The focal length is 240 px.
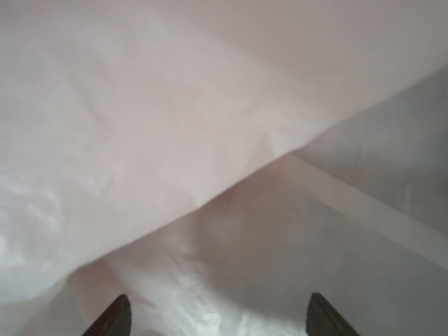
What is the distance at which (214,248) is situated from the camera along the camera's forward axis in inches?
5.18

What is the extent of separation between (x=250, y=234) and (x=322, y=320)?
5.2 centimetres

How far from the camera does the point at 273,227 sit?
12.5cm

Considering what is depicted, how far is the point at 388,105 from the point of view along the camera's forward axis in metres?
0.118

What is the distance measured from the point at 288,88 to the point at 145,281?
130 millimetres

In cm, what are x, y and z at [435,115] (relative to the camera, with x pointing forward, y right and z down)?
(11.3, 9.8, -2.3)

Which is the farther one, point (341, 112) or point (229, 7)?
point (229, 7)

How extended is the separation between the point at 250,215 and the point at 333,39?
9.8 centimetres

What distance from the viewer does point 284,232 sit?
12.3 centimetres

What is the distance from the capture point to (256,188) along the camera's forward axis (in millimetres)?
129

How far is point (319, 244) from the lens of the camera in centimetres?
11.9

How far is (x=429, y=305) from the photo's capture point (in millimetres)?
106

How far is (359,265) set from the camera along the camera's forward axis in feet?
0.373

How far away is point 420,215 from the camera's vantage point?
11.0cm

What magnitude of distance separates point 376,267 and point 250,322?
2.61 inches

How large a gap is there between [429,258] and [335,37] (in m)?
0.109

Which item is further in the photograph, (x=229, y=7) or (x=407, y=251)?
(x=229, y=7)

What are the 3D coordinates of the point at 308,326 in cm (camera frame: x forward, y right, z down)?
(9.4, 3.3, 5.8)

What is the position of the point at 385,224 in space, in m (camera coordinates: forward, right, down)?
(0.113, 0.076, 0.025)

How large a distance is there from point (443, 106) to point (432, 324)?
0.091m
